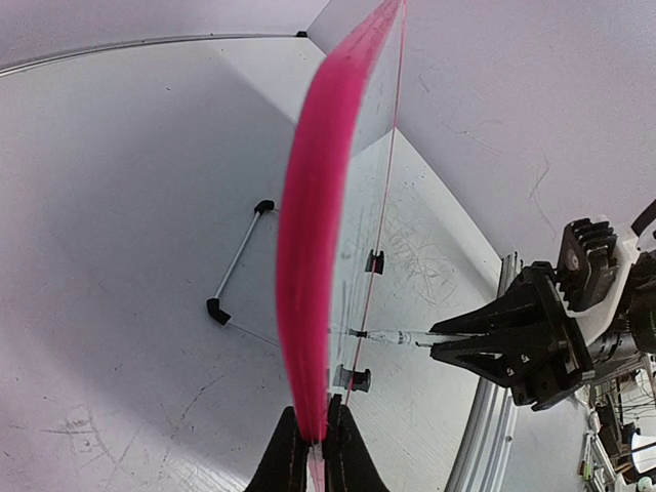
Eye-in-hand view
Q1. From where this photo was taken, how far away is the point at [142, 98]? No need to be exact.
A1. It's roughly 14 inches from the lens.

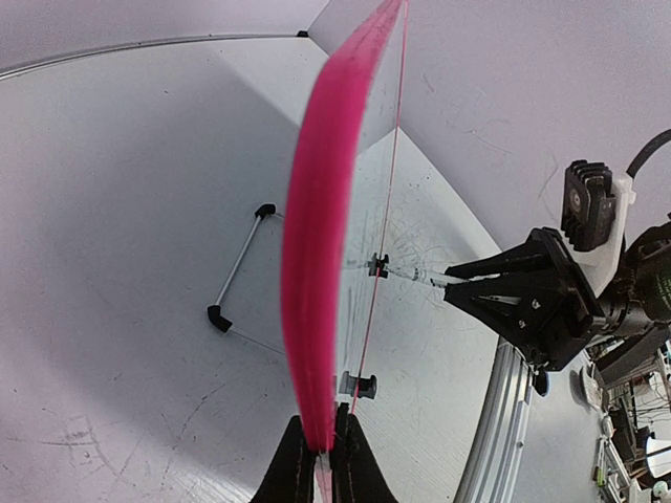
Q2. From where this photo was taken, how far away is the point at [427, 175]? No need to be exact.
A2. It's roughly 28 inches from the lens.

